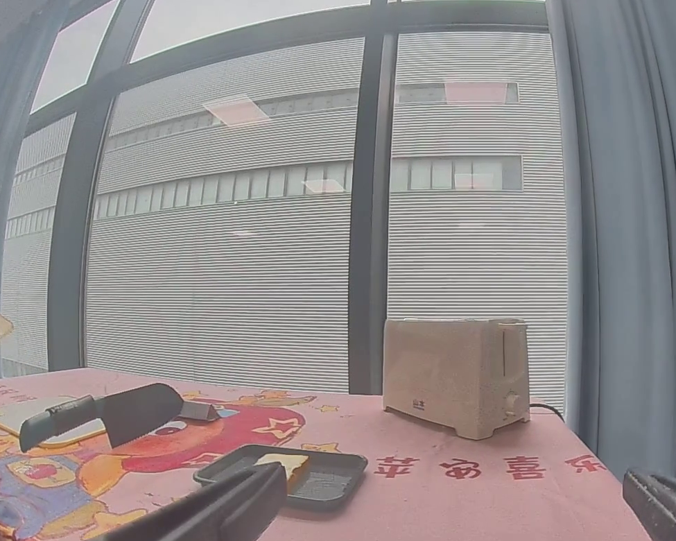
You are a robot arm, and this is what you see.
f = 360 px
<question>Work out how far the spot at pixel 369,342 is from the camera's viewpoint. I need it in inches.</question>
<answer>40 inches</answer>
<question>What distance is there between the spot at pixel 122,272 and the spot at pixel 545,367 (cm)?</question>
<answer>174 centimetres</answer>
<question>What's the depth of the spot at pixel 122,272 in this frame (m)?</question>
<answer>1.61 metres</answer>
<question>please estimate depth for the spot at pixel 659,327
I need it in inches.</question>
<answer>22 inches</answer>
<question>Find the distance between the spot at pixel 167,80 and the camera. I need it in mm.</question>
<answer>1642 millimetres</answer>
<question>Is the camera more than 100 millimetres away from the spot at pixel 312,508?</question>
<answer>yes</answer>
